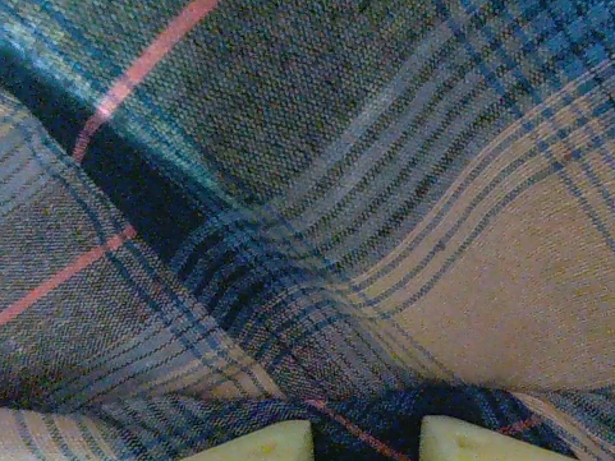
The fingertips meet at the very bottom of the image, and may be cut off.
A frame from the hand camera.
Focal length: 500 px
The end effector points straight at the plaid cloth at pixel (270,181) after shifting 0.7 inches left and 1.9 inches up.
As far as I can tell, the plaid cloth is 3.3 inches from the camera.
